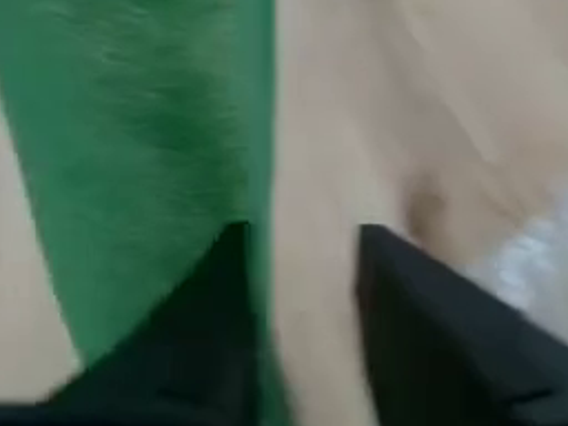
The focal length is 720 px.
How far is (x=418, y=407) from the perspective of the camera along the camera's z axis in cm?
8.4

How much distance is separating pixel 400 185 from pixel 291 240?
4.4 centimetres

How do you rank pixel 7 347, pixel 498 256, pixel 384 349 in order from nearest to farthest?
pixel 384 349
pixel 7 347
pixel 498 256

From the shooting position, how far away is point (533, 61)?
11.34 inches

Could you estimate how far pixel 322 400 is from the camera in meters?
0.205

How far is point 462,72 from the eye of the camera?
0.284 metres

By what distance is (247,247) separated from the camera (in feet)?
0.311

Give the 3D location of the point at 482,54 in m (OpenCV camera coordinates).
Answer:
(0.080, -0.065, 0.290)

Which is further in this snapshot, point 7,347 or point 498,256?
point 498,256

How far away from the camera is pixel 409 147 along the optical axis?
10.25 inches

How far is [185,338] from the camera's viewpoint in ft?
0.228

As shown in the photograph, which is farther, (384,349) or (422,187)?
(422,187)

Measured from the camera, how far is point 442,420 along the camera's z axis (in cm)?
7.7

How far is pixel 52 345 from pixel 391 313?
14.9 cm

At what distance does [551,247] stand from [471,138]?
0.050 metres

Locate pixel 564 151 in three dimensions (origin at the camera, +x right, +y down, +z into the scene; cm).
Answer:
(9.9, -2.2, 25.9)

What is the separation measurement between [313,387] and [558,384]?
148mm

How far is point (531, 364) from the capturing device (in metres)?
0.067

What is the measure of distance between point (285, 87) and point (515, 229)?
3.96 inches

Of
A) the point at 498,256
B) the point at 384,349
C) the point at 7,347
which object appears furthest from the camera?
the point at 498,256

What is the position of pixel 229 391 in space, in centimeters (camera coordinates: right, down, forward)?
(-0.5, 1.5, 6.2)

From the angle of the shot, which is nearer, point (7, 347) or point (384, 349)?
point (384, 349)

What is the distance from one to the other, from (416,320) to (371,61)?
0.220m
